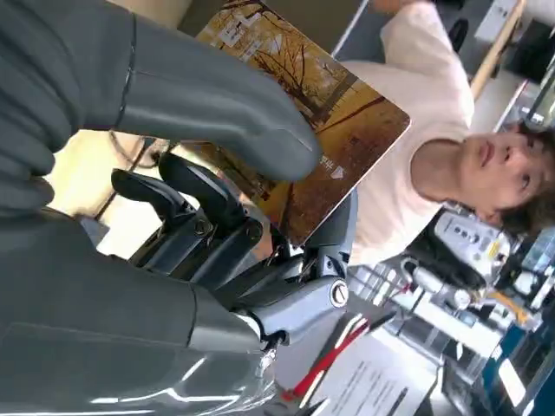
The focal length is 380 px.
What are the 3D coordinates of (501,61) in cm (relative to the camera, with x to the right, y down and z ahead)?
(162.6, -106.3, 257.0)

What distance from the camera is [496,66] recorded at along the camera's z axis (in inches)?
103.27

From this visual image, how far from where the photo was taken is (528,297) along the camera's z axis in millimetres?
1723

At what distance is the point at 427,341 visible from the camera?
5.651 meters

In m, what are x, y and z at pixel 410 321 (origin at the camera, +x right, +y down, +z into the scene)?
(2.126, 1.807, 5.778)

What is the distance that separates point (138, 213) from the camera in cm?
57.9

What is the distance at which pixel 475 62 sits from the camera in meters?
2.351

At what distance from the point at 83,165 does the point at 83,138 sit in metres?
0.036

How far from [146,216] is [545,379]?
422.2 cm

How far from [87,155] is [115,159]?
0.039 metres

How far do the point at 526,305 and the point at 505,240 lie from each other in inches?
13.09

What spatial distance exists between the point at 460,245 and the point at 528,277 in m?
0.365

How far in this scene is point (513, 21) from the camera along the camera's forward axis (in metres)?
2.381

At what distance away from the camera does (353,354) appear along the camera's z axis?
5971mm

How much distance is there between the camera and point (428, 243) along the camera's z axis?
1.928m

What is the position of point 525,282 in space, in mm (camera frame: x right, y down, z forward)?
(1235, 375, 1749)

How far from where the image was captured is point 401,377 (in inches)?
223.91

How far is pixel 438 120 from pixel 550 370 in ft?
12.607
